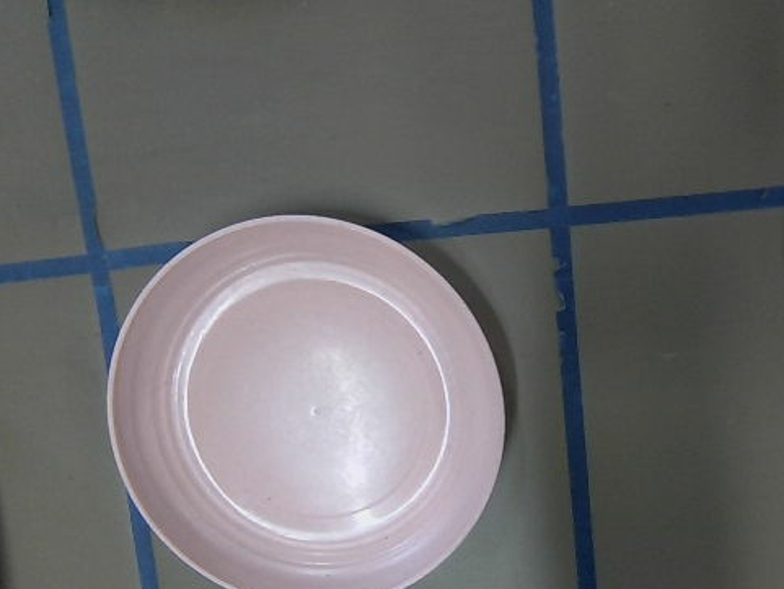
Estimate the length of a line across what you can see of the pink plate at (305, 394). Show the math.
Physical span ≈ 20.2 cm
Edge pixels: (110, 412), (502, 412)
Span in pixels = 502 - 110 = 392 px
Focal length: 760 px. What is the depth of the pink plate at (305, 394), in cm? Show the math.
Depth = focal length × physical span / span in pixels = 760 × 20.2 / 392 = 39.2 cm
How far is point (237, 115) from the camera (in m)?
0.39
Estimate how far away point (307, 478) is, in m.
0.41
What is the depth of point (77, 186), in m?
0.40
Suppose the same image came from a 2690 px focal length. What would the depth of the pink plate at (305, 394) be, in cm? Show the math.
Depth = focal length × physical span / span in pixels = 2690 × 20.2 / 392 = 138.6 cm
